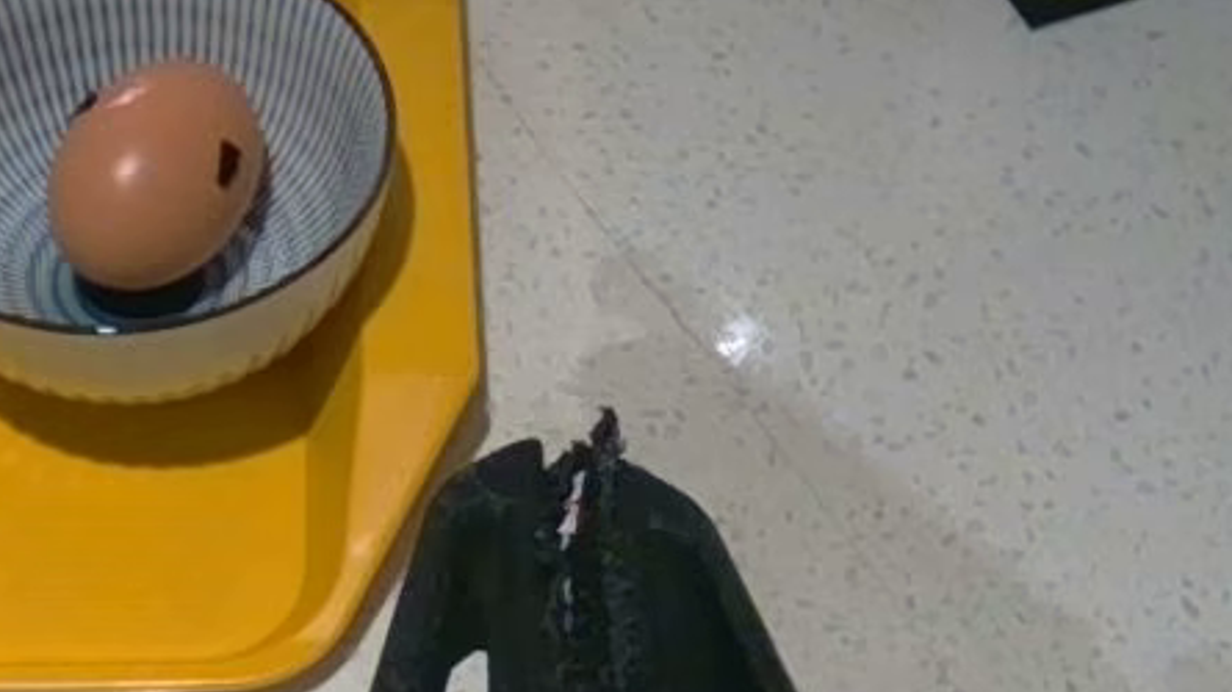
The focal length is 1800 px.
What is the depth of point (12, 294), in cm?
39.7
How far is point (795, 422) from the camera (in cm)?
39.9
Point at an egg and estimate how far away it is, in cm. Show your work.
Position in the image: (164, 148)
Opposite edges: (51, 228), (259, 124)
Span in pixels = sqrt((259 - 51)^2 + (228 - 124)^2) = 233 px
Physical span ≈ 5.0 cm
Distance from the camera = focal length * physical span / span in pixels = 1800 * 5.0 / 233 = 38.6 cm
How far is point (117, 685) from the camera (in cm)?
35.4
